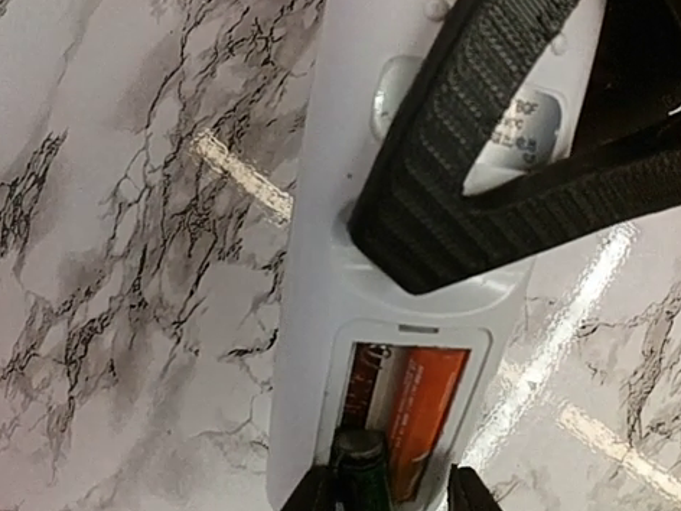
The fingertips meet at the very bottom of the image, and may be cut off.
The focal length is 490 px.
The jaws are nearer to one of the green battery @ column 362, row 465 and the orange battery @ column 432, row 371, namely the green battery.
